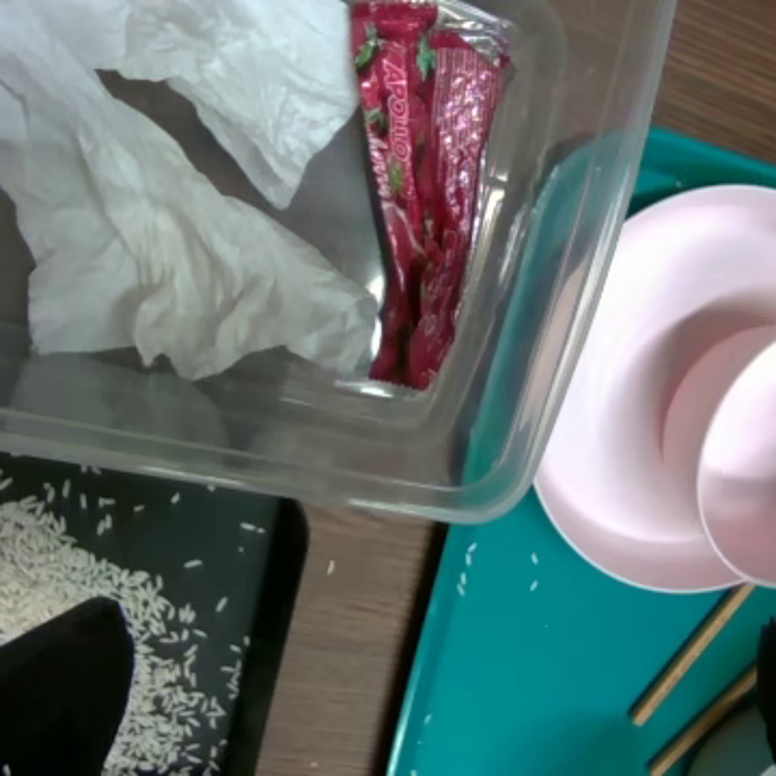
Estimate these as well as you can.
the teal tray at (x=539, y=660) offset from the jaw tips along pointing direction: 18 cm.
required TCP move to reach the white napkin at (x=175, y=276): Left 9 cm / up 0 cm / forward 16 cm.
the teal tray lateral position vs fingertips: Right 5 cm.
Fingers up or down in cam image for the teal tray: Down.
